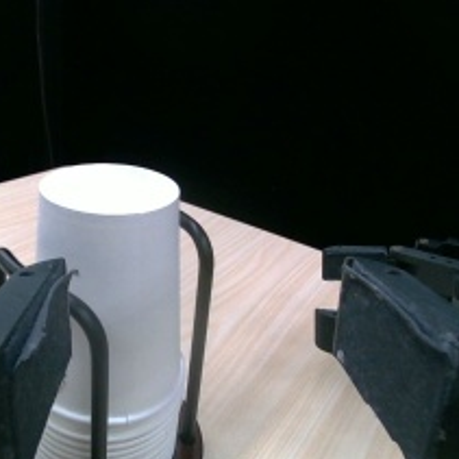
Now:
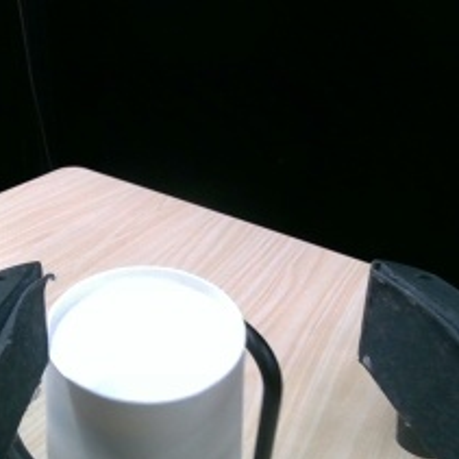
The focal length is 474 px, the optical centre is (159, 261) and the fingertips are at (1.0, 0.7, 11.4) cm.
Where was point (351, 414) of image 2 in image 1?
[295, 357]
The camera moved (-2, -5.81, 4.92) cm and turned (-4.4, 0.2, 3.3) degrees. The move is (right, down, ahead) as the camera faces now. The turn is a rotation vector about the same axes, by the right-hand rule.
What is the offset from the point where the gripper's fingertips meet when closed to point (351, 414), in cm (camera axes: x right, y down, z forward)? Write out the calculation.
In image 1: (295, 357)
Lens distortion: small
Corrected for the turn = (295, 357) rotated by (4.4, -0.2, -3.3) degrees = (296, 312)
Parallax in y = 312 - 414 = -102 px
Pixels from centre = 312 - 261 = 51 px
Depth = (focal length * move down - pixels from centre * move ahead) / parallax = (474 * (-5.81) - 51 * 4.92) / (-102) = (-2753.94 - 250.92) / (-102) = -3004.86 / (-102) = 29.5 cm
Right of the camera = (x - centre x) * depth / focal length = (351 - 159) * 29.5 / 474 = 11.9 cm
Down from the camera = (y - centre y) * depth / focal length = (414 - 261) * 29.5 / 474 = 9.5 cm
From the fingertips = (right, down, depth) - fingertips = (11.9, 9.5, 29.5) - (1.0, 0.7, 11.4) = (10.9, 8.8, 18.1) cm
Between the fingers? no
